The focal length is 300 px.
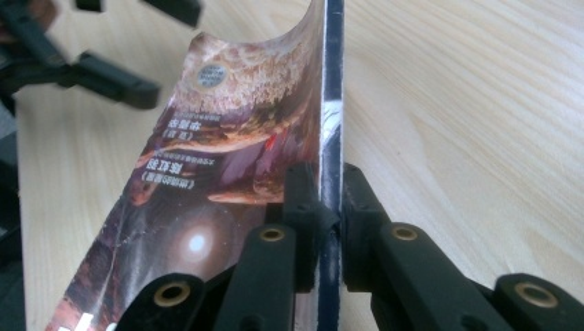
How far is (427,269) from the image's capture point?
57mm

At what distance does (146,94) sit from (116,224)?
3.36 inches

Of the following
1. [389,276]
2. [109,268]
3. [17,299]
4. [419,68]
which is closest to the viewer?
[389,276]

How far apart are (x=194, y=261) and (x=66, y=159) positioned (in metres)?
0.151

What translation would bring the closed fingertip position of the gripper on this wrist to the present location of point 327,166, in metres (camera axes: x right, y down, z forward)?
(0.001, -0.006, -0.025)

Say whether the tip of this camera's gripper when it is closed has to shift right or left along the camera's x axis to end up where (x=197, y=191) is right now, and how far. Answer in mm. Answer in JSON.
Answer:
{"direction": "left", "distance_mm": 66}

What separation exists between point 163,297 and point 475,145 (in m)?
0.175

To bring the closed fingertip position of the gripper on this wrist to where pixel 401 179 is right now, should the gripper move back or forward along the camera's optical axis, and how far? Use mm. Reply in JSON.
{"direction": "forward", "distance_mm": 56}

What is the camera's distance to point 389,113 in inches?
7.49

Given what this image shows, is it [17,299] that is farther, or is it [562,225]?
[17,299]

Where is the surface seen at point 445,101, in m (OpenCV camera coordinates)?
(0.096, -0.040, 0.186)

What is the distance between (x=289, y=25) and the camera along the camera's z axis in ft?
0.818

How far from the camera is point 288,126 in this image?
0.181 meters

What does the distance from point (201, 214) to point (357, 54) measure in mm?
155

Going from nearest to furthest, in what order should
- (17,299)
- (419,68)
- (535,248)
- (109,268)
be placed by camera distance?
(535,248)
(109,268)
(419,68)
(17,299)

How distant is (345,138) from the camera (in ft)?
0.613

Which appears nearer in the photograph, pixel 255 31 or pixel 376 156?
pixel 376 156

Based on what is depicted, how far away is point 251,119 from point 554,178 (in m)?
0.172

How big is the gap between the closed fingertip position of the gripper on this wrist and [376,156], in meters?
0.078

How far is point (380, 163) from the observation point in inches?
6.89

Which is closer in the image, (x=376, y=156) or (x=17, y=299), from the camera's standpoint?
(x=376, y=156)

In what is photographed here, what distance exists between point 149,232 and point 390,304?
0.510 feet

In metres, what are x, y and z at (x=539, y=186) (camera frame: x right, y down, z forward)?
(0.127, 0.011, 0.152)

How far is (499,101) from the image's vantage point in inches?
7.04

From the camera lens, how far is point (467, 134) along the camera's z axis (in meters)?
0.173

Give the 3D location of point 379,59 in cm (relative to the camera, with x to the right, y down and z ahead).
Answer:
(6.2, -7.5, 21.2)

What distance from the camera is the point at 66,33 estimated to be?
0.316 m
